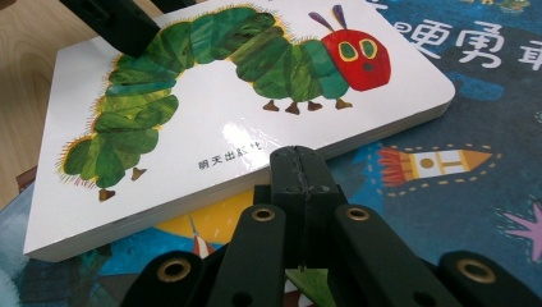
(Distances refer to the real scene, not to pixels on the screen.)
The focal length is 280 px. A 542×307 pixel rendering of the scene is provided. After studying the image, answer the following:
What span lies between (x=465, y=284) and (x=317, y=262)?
3.4cm

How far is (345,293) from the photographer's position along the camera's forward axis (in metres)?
0.063

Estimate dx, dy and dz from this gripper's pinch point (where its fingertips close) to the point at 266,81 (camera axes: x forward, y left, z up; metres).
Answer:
(0.007, 0.011, 0.038)

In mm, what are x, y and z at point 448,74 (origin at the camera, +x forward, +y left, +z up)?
(132, -85, 37)

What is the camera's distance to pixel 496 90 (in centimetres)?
12.3

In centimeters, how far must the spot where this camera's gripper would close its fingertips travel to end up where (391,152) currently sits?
4.2

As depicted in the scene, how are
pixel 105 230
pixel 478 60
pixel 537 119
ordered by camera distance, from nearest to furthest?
pixel 105 230
pixel 537 119
pixel 478 60

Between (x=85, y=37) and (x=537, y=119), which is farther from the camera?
(x=85, y=37)

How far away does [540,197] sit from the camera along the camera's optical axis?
0.097m

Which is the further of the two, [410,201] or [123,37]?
[123,37]

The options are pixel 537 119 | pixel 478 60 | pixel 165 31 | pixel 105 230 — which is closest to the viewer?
pixel 105 230

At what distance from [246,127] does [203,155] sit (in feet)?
0.060

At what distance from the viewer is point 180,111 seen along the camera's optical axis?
0.114 metres

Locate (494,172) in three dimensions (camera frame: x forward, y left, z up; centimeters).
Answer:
(10.4, -8.4, -0.7)

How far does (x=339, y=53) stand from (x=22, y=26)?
0.349 metres

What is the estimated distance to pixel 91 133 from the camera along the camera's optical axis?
115 millimetres

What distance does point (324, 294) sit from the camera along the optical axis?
0.092 m

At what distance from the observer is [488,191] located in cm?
10.1

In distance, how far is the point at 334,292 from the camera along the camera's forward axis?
0.071 m

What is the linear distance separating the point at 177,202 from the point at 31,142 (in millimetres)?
174

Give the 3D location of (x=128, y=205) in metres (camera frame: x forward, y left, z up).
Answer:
(0.092, 0.047, -0.017)

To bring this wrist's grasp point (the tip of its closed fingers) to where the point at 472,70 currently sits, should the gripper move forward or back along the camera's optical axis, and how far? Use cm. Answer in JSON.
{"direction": "forward", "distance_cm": 1.8}

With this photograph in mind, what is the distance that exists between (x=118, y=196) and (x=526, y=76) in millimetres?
176

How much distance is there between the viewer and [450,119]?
0.118 metres

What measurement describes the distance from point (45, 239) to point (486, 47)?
0.663 ft

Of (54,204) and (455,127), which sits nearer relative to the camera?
(54,204)

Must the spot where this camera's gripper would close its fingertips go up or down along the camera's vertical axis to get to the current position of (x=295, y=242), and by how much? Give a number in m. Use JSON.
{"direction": "down", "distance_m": 0.017}
